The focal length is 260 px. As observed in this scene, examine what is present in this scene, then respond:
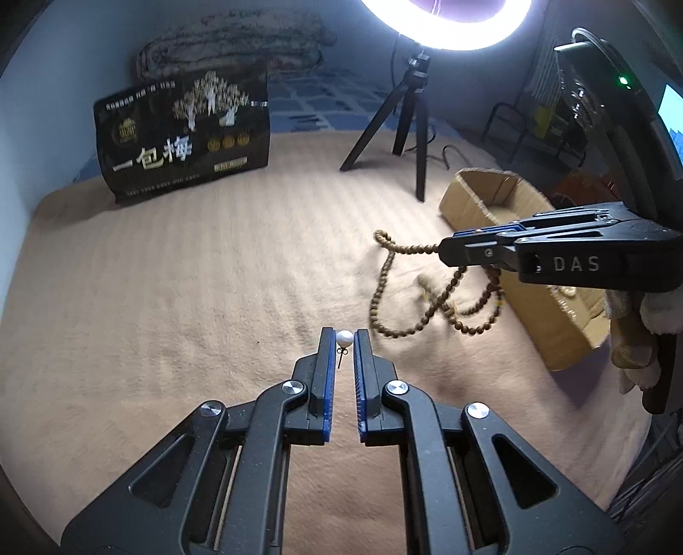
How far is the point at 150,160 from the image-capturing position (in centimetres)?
23.9

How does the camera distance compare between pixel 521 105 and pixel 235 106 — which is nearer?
pixel 235 106

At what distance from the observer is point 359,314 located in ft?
0.717

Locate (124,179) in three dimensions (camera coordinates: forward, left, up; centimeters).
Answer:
(23.1, 27.5, 11.4)

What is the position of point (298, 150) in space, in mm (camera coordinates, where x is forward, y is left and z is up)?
(383, 69, 188)

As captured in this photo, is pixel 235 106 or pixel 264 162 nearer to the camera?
pixel 235 106

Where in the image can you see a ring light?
(444, 21)

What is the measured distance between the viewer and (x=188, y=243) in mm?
239

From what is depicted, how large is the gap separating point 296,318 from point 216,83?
0.289m

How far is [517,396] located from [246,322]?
249mm

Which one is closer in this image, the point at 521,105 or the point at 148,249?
the point at 148,249

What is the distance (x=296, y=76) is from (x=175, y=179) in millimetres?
817

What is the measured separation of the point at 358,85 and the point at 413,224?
0.871 m

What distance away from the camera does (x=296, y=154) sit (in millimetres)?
375

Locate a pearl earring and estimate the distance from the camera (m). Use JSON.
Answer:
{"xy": [343, 339], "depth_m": 0.119}

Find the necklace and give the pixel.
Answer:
(427, 299)

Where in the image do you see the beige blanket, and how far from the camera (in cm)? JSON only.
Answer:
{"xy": [170, 299], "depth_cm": 19.7}

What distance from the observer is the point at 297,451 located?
0.143 meters

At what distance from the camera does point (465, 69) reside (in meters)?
1.313

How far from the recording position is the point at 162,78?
19.0 centimetres

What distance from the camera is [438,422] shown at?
6.2cm
